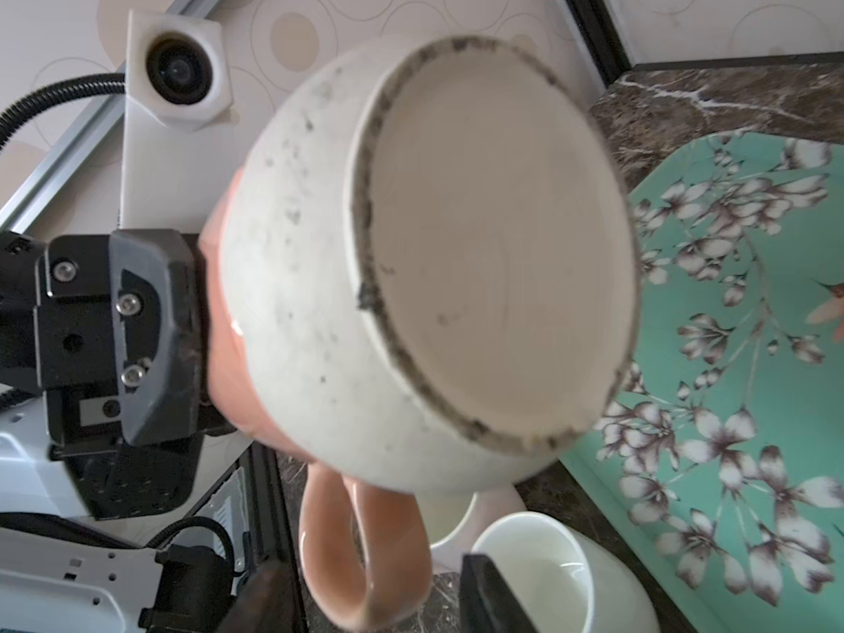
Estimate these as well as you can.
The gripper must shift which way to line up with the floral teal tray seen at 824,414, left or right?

right

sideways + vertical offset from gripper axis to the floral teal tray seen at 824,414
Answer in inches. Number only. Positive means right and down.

[10.8, 3.4]

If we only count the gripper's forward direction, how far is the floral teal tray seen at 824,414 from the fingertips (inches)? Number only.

6.3

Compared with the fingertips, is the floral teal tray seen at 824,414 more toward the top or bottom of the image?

top

